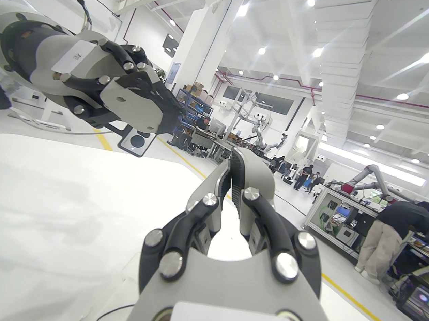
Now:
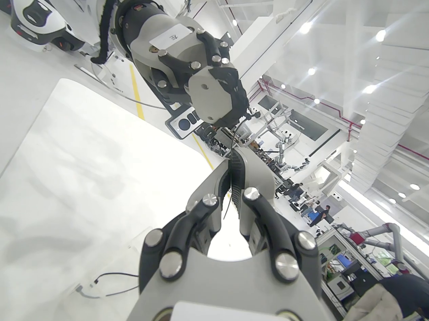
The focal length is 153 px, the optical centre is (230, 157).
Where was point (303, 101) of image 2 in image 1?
[264, 81]
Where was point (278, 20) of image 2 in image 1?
[214, 9]
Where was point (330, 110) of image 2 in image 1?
[290, 82]
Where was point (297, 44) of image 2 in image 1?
[240, 28]
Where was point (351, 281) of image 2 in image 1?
[354, 227]
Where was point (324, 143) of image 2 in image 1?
[295, 114]
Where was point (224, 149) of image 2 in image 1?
[205, 150]
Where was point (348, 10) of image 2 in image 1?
out of view
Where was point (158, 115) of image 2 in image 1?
hidden
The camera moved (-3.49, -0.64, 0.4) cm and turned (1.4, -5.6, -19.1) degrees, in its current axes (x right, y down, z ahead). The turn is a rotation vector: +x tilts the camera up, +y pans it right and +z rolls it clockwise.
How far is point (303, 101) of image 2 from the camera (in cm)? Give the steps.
Match in image 1: (264, 81)
Lens distortion: small
Corrected for the turn = (264, 81) rotated by (-1.4, 5.6, 19.1) degrees = (303, 101)
Disparity in x = 303 - 303 = 0 px, too small to triangulate
Depth by eye: about 664.4 cm
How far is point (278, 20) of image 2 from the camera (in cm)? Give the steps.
Match in image 1: (214, 9)
Lens distortion: small
Corrected for the turn = (214, 9) rotated by (-1.4, 5.6, 19.1) degrees = (277, 20)
Disparity in x = 277 - 278 = -1 px, too small to triangulate
Depth by eye: about 407.4 cm
